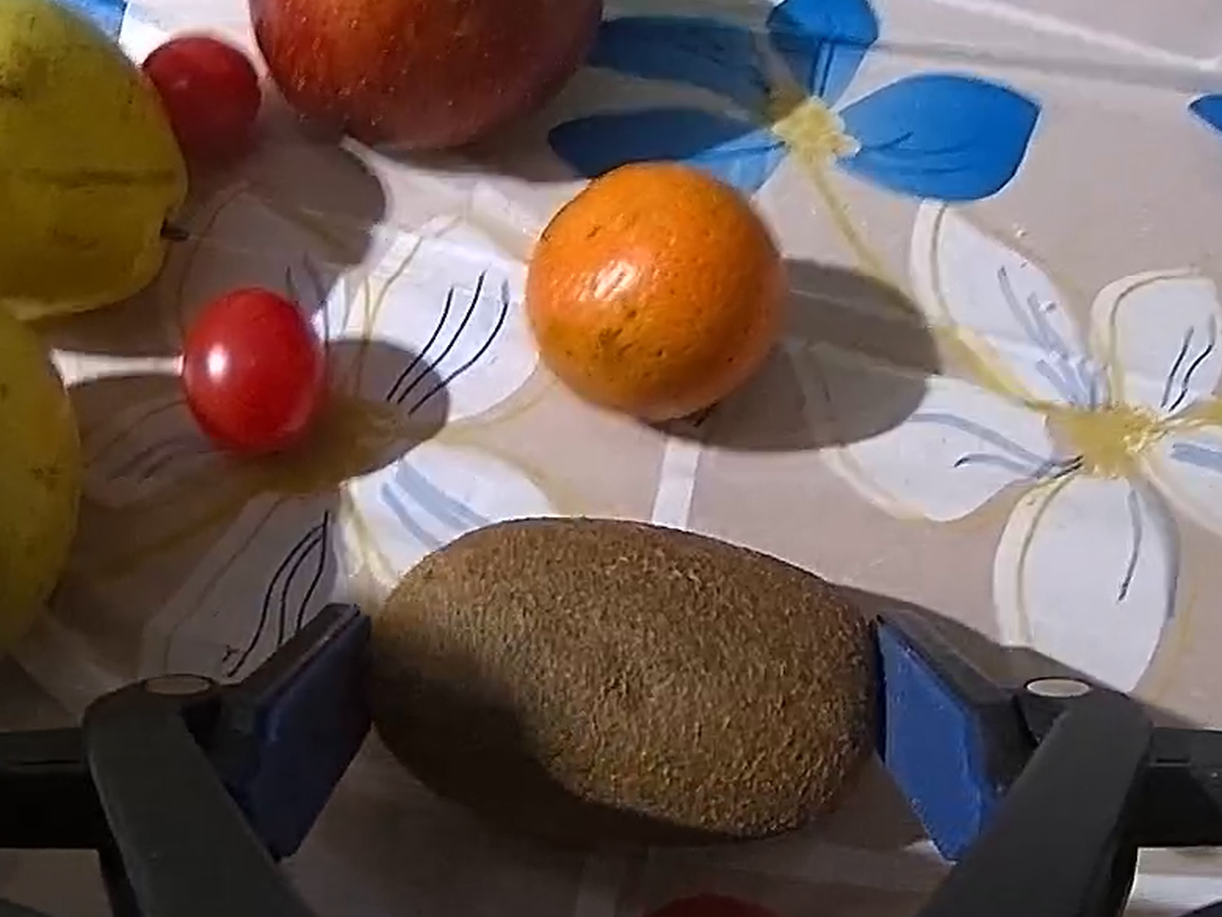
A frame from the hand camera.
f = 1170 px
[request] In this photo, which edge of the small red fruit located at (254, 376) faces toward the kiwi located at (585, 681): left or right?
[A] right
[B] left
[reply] A
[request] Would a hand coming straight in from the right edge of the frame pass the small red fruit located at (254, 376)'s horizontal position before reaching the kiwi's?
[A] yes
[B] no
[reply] B
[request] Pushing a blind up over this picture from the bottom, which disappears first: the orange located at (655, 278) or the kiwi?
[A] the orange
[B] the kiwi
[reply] B
